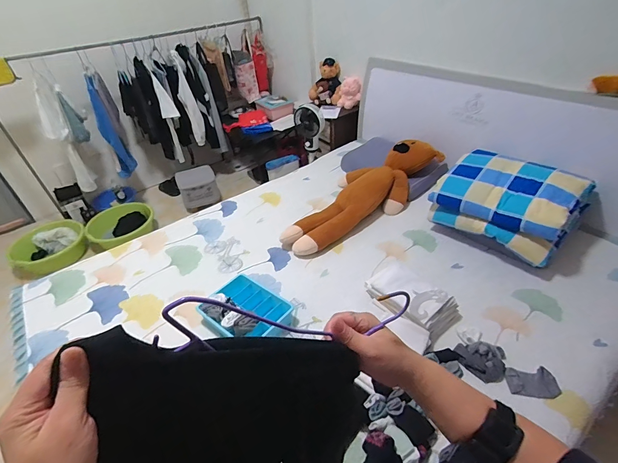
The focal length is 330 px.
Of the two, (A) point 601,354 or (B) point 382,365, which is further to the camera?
(A) point 601,354

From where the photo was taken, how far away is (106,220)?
91.51 inches

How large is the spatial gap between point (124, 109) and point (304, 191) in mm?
1564

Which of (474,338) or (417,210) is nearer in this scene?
(474,338)

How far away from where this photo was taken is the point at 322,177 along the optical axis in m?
2.060

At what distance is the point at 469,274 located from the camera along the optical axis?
135.2 cm

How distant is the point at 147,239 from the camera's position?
5.442 ft

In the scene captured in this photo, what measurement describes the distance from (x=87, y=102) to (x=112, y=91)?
0.656 feet

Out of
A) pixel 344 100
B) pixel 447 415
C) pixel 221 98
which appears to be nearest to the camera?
pixel 447 415

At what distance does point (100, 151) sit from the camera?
2.489 m

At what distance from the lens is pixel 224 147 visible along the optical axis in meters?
2.775

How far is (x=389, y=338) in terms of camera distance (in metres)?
0.392

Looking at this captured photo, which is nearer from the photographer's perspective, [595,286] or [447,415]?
[447,415]

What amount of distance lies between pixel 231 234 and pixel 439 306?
3.358 feet

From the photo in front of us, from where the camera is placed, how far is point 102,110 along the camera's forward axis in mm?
2142

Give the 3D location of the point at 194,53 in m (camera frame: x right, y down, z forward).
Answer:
(-0.839, -1.300, 2.443)

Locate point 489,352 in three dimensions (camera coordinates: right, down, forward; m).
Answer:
(0.577, 0.389, 1.069)

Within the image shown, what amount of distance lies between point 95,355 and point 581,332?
4.697 ft

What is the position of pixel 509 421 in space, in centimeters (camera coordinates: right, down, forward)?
(21.4, 20.3, 35.8)

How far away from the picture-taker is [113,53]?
88.69 inches

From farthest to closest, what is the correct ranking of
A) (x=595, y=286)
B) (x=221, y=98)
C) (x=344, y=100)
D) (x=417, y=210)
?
1. (x=221, y=98)
2. (x=344, y=100)
3. (x=417, y=210)
4. (x=595, y=286)

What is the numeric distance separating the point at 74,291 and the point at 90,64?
1.603 m

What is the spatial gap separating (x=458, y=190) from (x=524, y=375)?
73.6cm
